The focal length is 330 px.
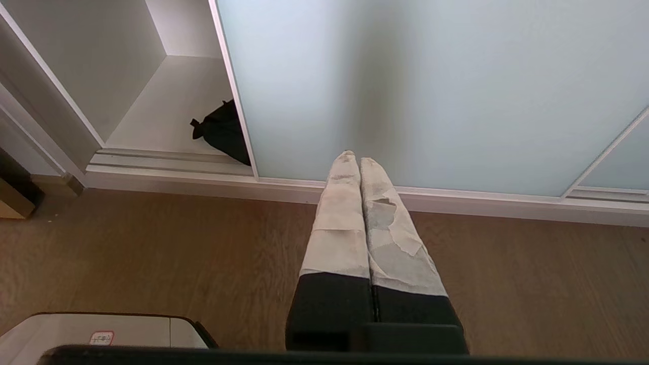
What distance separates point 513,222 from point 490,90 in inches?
18.80

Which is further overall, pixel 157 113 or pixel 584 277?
pixel 157 113

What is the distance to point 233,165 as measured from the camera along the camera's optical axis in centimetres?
91.3

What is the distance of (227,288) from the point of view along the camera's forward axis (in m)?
0.781

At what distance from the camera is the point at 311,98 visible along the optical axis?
0.670 meters

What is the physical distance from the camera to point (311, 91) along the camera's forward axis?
0.657 meters

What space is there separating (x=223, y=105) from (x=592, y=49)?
0.865 metres

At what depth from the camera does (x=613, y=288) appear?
0.833 meters

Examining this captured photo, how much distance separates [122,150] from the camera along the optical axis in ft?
3.078

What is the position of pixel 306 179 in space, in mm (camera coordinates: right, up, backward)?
(-53, 11, -880)

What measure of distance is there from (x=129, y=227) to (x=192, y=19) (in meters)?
0.742

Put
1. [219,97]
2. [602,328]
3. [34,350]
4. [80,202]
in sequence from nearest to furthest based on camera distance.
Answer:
[34,350] → [602,328] → [80,202] → [219,97]

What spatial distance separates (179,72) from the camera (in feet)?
3.829

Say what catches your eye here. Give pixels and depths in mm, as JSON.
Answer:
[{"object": "wood floor", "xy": [151, 253], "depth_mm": 831}, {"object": "door panel", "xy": [431, 86], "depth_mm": 630}]

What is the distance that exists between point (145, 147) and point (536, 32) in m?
0.978

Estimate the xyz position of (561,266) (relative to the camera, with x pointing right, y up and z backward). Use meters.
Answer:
(0.629, -0.222, -0.864)

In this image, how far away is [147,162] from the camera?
3.018ft

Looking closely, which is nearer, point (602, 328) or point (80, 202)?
point (602, 328)
